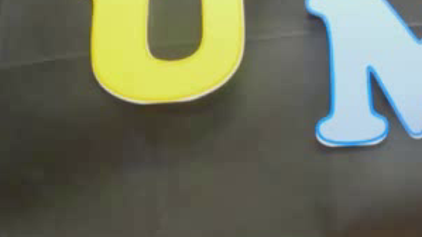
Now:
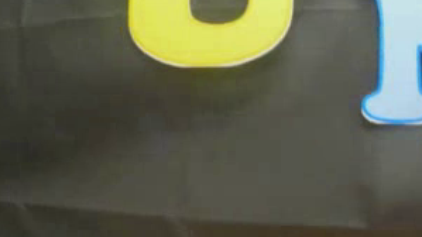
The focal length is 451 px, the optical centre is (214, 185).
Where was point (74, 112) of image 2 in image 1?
[47, 149]
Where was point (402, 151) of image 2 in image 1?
[358, 171]
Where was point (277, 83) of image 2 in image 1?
[236, 113]
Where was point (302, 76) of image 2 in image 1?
[259, 104]
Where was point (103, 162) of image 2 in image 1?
[77, 196]
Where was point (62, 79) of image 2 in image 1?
[35, 119]
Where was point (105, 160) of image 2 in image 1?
[78, 194]
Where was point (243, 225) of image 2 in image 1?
out of view
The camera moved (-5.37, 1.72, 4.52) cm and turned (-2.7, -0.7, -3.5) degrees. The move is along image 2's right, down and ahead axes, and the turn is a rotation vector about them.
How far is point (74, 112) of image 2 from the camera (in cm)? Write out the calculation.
Match in image 1: (47, 149)
Lens distortion: too large to triangulate
Estimated depth ≈ 85.3 cm
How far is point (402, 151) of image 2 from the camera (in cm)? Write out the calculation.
Match in image 1: (358, 171)
Lens distortion: too large to triangulate
Estimated depth ≈ 71.5 cm
